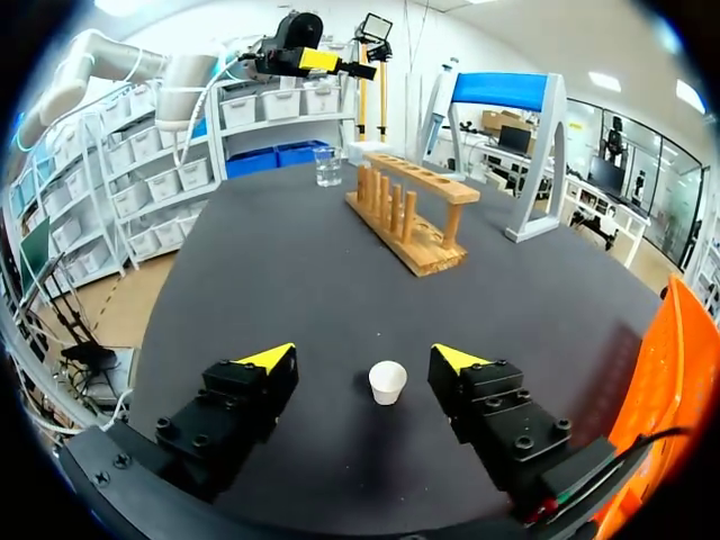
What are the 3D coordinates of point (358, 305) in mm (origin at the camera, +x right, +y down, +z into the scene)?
(-6, 37, 208)

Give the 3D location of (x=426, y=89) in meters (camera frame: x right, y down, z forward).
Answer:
(0.747, -2.104, 2.232)

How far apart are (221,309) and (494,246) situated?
1.094 ft

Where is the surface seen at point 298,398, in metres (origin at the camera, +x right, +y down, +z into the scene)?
(-0.044, 0.090, 0.135)

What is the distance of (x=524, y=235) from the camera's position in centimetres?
29.6

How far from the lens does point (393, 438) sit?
11.3cm

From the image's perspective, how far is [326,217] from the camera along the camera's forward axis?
363 mm

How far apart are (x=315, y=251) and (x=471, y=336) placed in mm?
198

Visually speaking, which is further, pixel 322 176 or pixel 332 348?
pixel 322 176

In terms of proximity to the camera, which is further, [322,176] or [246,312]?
[322,176]

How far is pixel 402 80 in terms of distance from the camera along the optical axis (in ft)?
6.783

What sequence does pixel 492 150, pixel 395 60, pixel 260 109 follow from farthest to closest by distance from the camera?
1. pixel 395 60
2. pixel 492 150
3. pixel 260 109

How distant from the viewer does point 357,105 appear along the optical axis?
1624mm

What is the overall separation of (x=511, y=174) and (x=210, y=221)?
3.447 meters

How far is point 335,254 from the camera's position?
0.275 metres

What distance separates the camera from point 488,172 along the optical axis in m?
2.702

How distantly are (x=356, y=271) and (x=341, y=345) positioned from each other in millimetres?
94

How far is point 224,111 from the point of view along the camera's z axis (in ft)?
4.251

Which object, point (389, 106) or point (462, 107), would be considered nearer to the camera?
point (389, 106)

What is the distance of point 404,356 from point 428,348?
2.0 cm

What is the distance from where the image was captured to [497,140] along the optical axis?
75.80 inches

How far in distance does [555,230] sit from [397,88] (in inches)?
102.21

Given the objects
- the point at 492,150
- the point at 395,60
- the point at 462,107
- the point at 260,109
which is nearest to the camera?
the point at 260,109
